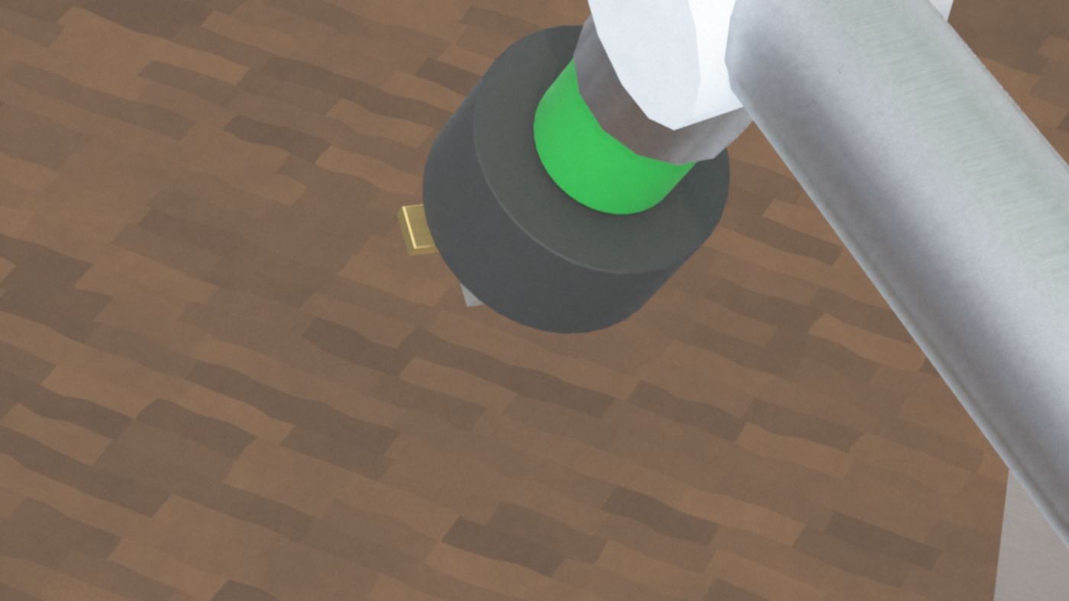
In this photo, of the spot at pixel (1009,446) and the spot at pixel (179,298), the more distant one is the spot at pixel (179,298).
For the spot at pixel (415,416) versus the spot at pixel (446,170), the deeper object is the spot at pixel (415,416).
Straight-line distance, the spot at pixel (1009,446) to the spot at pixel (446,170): 0.30 m.
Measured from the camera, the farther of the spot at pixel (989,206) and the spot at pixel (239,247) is the spot at pixel (239,247).
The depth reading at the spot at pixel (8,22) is 2.63 m.
